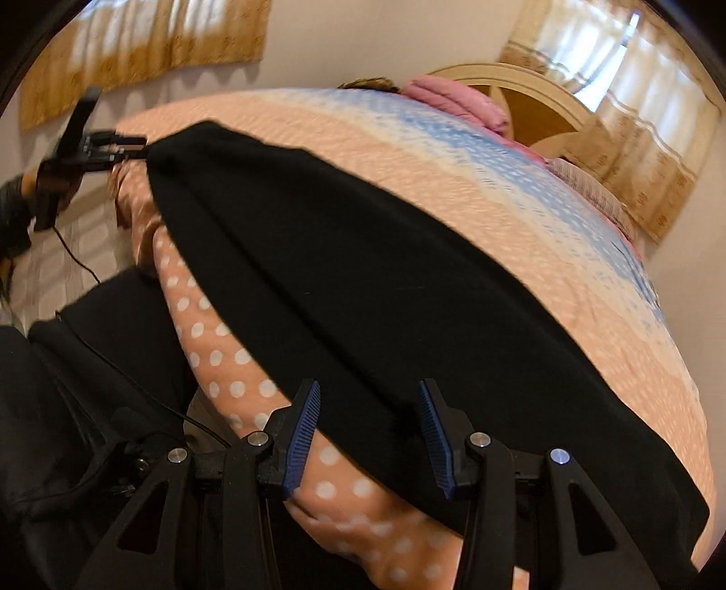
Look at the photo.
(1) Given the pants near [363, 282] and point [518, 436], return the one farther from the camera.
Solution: The pants near [363, 282].
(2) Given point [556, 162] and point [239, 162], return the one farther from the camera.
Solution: Point [556, 162].
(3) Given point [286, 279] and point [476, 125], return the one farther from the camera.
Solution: Point [476, 125].
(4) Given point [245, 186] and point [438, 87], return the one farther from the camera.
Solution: Point [438, 87].
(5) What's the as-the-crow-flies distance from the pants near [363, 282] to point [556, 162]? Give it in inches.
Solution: 64.4 inches.
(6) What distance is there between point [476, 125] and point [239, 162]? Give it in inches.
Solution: 52.8 inches.
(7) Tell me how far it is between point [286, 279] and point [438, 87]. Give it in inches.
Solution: 64.6 inches.
